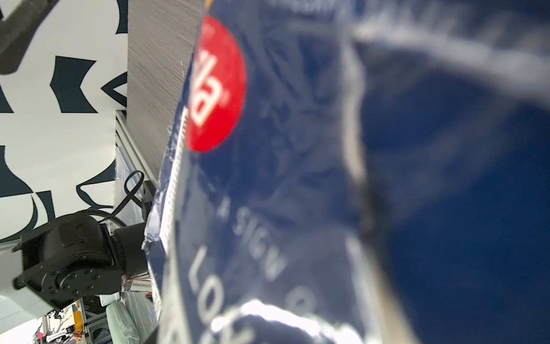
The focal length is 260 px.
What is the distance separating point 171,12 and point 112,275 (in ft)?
0.947

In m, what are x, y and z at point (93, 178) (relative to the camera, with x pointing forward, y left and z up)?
(0.573, 0.411, -0.014)

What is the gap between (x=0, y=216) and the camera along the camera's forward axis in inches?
19.50

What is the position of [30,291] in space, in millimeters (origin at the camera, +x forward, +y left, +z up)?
(261, 255, -115)

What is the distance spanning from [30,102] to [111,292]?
36.1cm

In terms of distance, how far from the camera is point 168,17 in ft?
0.950

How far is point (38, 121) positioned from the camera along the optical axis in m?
0.458

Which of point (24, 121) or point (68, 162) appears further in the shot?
point (68, 162)

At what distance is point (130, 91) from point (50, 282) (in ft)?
0.995

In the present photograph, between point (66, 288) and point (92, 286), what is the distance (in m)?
0.024

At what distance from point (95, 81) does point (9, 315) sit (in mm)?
378

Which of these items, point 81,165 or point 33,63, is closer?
point 33,63

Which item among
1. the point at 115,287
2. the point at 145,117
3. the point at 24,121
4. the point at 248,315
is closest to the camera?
the point at 248,315

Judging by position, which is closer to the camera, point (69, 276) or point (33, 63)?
point (69, 276)

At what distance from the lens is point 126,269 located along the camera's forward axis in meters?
0.319

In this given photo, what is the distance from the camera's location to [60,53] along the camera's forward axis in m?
0.430

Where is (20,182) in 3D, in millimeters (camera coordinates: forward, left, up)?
(488, 495, -18)

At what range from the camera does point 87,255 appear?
281mm

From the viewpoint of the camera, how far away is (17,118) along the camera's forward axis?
0.437 meters

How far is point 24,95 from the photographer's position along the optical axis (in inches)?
16.79

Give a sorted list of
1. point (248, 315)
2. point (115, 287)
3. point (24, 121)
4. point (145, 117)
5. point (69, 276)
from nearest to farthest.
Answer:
point (248, 315), point (69, 276), point (115, 287), point (145, 117), point (24, 121)

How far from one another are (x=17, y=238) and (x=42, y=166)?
173 millimetres

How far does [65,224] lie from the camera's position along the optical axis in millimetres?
295
